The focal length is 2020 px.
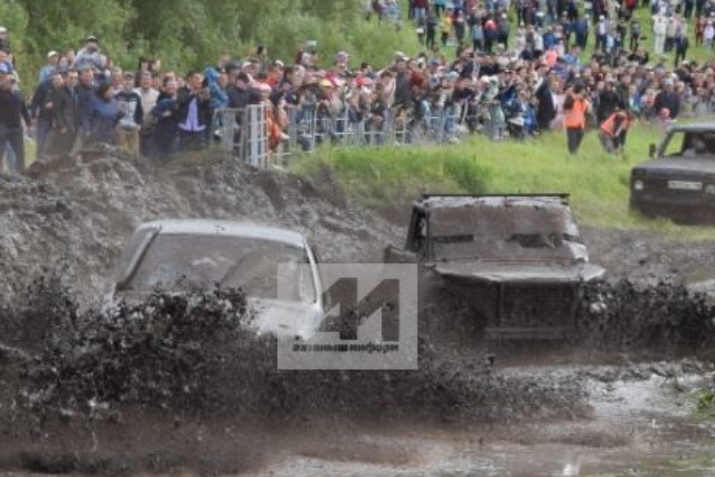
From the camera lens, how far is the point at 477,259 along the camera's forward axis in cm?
2086

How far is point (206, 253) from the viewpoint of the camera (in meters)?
17.1

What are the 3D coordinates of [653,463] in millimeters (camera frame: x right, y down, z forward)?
(2417, 1838, 16469)

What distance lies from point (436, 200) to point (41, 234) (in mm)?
5809

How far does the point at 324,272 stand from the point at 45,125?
991 cm

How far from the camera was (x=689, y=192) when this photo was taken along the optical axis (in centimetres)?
3534

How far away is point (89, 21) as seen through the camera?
49.1 meters

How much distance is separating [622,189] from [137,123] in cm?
1211

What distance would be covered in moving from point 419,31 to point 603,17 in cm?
673

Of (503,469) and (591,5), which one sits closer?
(503,469)

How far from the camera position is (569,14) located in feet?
222

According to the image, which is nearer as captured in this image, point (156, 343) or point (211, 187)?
point (156, 343)

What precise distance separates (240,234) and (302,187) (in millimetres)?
14812

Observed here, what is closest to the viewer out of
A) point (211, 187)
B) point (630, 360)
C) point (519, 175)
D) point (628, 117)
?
point (630, 360)

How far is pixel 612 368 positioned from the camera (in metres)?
21.4

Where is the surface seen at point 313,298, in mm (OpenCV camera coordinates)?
(-362, 498, 16757)

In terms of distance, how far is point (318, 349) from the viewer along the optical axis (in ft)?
53.6

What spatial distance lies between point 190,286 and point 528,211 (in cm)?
628

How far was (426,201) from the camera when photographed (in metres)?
21.5

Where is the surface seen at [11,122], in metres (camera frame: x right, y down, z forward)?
(-5.01, -1.68, 29.36)

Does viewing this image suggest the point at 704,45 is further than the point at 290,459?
Yes

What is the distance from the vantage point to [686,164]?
35983 mm

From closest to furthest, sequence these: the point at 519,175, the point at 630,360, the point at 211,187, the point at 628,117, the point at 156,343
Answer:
1. the point at 156,343
2. the point at 630,360
3. the point at 211,187
4. the point at 519,175
5. the point at 628,117
